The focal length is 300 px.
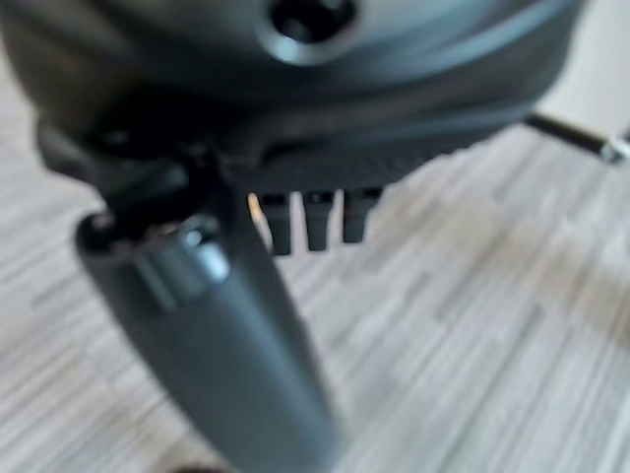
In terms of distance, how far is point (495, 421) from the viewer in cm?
50.8

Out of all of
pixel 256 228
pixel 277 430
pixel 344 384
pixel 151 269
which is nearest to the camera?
pixel 151 269

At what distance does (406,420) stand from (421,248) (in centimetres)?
33.3

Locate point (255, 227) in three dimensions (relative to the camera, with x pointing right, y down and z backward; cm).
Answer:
(-1.7, -0.5, -8.3)

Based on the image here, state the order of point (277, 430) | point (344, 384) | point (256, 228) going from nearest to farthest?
1. point (256, 228)
2. point (277, 430)
3. point (344, 384)

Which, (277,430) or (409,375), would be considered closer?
(277,430)

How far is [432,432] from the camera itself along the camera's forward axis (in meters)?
0.492

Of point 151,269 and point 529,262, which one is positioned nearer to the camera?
point 151,269

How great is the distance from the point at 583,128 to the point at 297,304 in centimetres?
92.8

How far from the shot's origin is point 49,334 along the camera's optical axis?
21.41 inches

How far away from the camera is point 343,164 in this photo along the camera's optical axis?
61 mm

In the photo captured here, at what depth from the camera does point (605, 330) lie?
1.966 feet

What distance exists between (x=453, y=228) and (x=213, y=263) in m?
0.704

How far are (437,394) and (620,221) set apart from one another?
672mm

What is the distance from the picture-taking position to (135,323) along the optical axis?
0.296ft

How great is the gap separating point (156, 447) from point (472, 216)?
761 millimetres

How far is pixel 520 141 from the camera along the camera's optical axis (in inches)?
32.95

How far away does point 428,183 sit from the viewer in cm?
73.9

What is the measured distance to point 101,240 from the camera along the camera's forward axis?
0.065m

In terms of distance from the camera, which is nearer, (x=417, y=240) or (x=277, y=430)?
(x=277, y=430)

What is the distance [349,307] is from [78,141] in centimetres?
54.8

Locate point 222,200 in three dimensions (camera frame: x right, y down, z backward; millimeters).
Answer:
(-21, -10, -68)

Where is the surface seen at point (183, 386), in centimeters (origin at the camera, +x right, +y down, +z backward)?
(-4.7, 5.0, -10.6)
